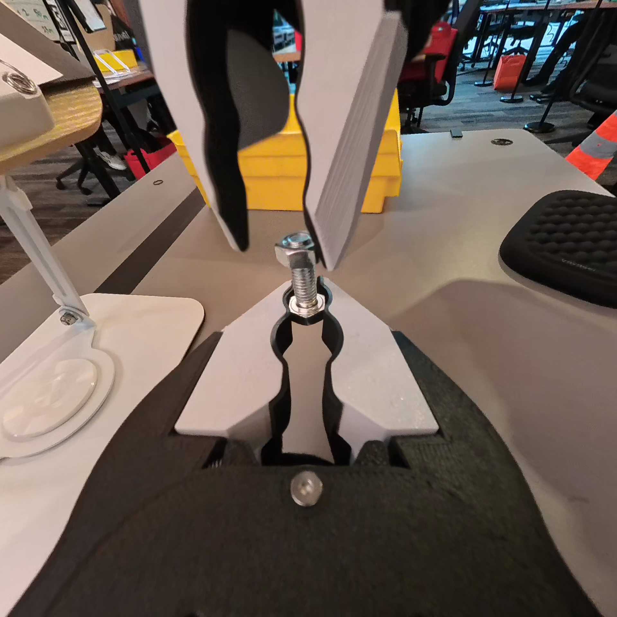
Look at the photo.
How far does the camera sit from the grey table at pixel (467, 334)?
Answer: approximately 8.5 inches
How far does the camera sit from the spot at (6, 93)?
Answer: approximately 4.8 inches
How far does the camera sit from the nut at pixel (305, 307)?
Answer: approximately 4.4 inches
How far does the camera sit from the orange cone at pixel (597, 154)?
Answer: approximately 39.3 inches
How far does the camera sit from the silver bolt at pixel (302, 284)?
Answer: approximately 4.1 inches
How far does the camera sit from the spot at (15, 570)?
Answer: approximately 5.5 inches
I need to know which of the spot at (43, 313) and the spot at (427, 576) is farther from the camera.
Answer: the spot at (43, 313)
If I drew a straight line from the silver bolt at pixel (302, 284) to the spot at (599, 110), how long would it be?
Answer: approximately 107.9 inches
